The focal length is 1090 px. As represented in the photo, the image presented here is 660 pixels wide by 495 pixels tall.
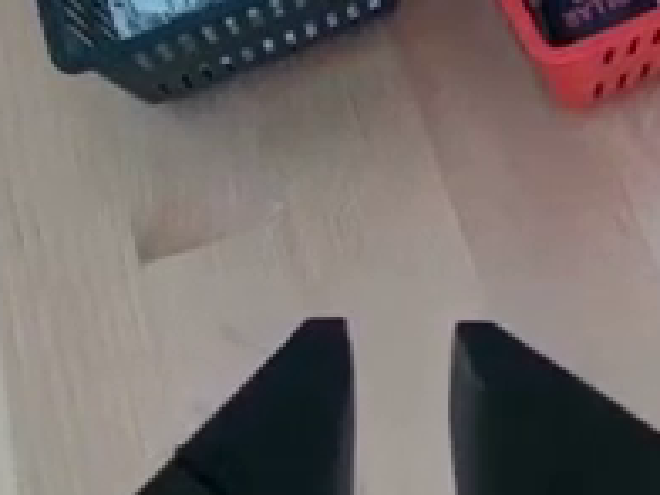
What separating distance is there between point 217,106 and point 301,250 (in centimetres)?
5.8

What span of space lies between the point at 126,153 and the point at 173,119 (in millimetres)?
18

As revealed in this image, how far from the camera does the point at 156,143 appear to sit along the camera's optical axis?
0.343m

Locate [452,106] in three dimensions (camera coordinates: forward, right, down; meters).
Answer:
(0.328, 0.037, -0.043)

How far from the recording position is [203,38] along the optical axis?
307 millimetres

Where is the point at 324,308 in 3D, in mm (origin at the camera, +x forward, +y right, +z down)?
(312, -2, 17)

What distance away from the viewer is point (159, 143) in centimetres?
34.3

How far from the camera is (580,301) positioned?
0.982 ft

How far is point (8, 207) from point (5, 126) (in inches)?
1.18

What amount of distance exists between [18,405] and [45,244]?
0.051m

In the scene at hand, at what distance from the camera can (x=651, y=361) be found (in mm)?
290

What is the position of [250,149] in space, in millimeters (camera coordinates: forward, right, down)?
(336, -25, -30)

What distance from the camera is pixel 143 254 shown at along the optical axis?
0.330 m

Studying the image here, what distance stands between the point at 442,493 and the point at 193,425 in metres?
0.071

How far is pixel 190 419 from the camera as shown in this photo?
0.308 metres

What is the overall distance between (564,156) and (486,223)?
0.099 ft

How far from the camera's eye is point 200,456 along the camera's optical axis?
75 mm

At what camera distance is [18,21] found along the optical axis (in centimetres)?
37.1
